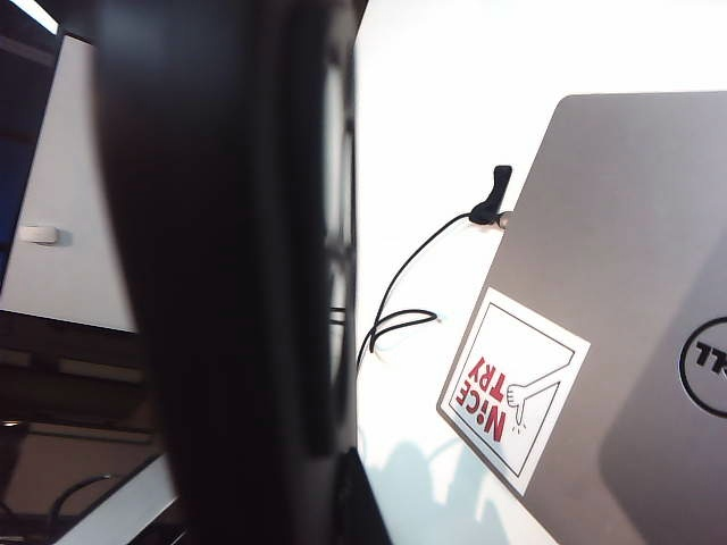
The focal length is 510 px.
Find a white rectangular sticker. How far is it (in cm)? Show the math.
Location: (511, 379)
Opposite edges: (477, 453), (539, 314)
Span in pixels = sqrt((539 - 477)**2 + (453 - 314)**2) = 152 px
Physical span ~ 9.4 cm
Depth = focal length * physical span / span in pixels = 510 * 9.4 / 152 = 31.5 cm
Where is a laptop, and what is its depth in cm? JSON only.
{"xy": [584, 388], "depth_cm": 26.2}
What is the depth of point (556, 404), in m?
0.28
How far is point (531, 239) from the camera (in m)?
0.32
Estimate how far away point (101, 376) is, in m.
3.38
